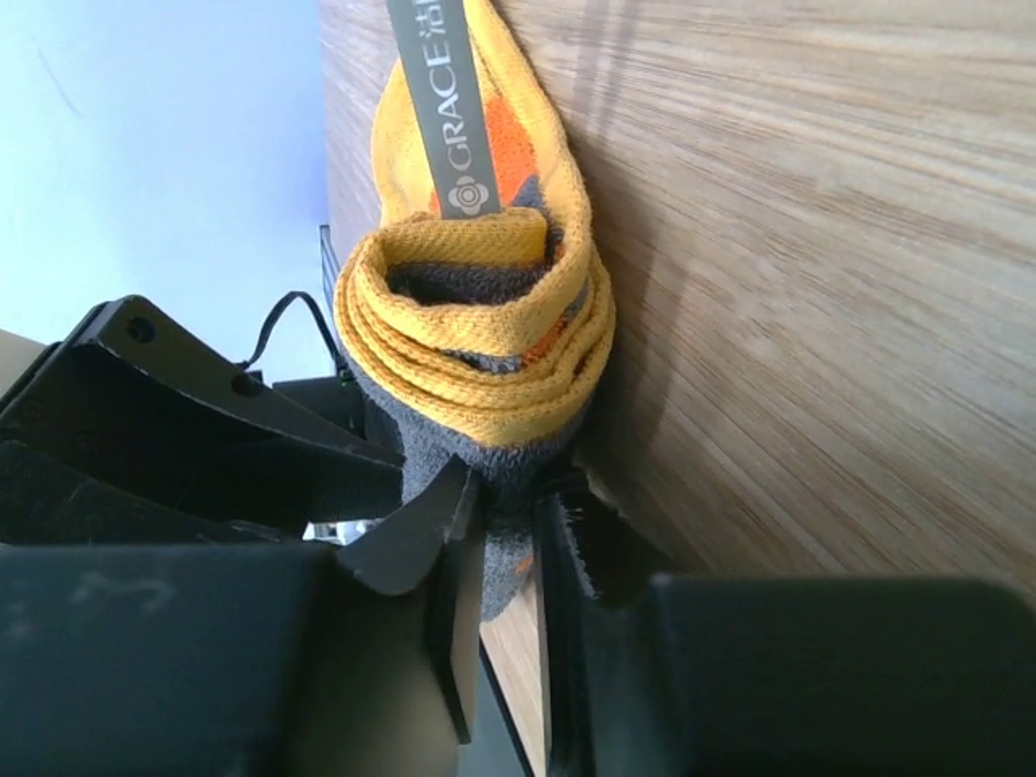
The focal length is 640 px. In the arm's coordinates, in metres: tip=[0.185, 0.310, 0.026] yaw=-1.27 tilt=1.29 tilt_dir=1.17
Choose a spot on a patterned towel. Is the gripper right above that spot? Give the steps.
Patterned towel: pixel (476, 322)
Going straight down, the gripper lands at: (508, 464)
Gap right in the picture ≈ 0.034 m (measured in the arm's xy plane; from this camera angle, the point appears left of the landing spot)
Gap up in the picture ≈ 0.038 m
Picture right, in the arm's axes = (cos(yaw), sin(yaw)) = (cos(-1.27), sin(-1.27)) = (0.296, -0.955)
Picture up, in the arm's axes = (-sin(yaw), cos(yaw)) = (0.955, 0.296)
Move = gap right · picture right + gap up · picture up = 0.034 · (0.296, -0.955) + 0.038 · (0.955, 0.296) = (0.046, -0.021) m
New position = tip + move = (0.185, 0.310) + (0.046, -0.021) = (0.231, 0.289) m
Distance to move = √(0.046² + (-0.021)²) = 0.051 m
Lined up (within 0.02 m)? 0.051 ≥ 0.02, so no
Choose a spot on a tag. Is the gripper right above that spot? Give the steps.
Tag: pixel (429, 28)
Going straight down, the gripper lands at: (508, 464)
Gap right in the picture ≈ 0.021 m (measured in the arm's xy plane; from this camera angle, the point appears left of the landing spot)
Gap up in the picture ≈ 0.086 m
Picture right, in the arm's axes = (cos(yaw), sin(yaw)) = (cos(-1.27), sin(-1.27)) = (0.296, -0.955)
Picture up, in the arm's axes = (-sin(yaw), cos(yaw)) = (0.955, 0.296)
Move = gap right · picture right + gap up · picture up = 0.021 · (0.296, -0.955) + 0.086 · (0.955, 0.296) = (0.088, 0.005) m
New position = tip + move = (0.185, 0.310) + (0.088, 0.005) = (0.273, 0.315) m
Distance to move = √(0.088² + 0.005²) = 0.088 m
Lined up (within 0.02 m)? 0.088 ≥ 0.02, so no
